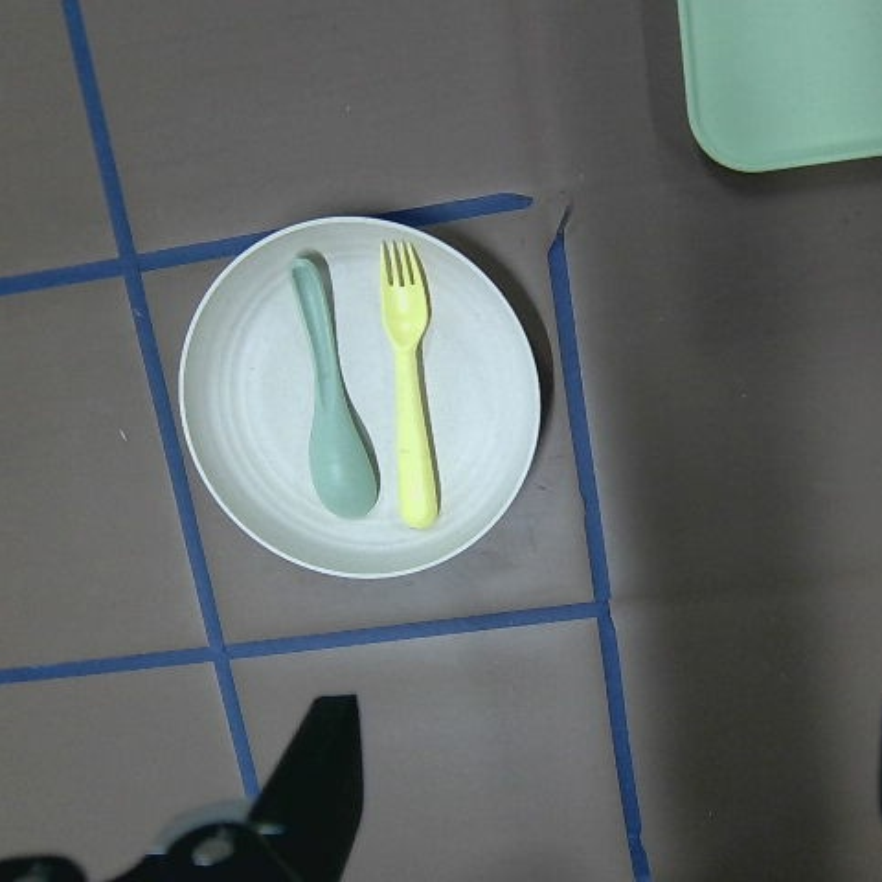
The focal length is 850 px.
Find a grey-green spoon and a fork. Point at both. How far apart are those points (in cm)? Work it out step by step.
Grey-green spoon: at (337, 451), depth ~ 52.4 cm
Fork: at (403, 276), depth ~ 49.9 cm
Offset in the image plane ~ 11.2 cm
Depth offset = 52.4 - 49.9 = 2.5 cm
Distance = sqrt(offset in the image plane**2 + depth offset**2) = sqrt(11.2**2 + 2.5**2) = 11.5 cm
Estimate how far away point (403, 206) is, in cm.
50.4
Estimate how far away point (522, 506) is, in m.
0.534
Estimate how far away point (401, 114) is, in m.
0.493
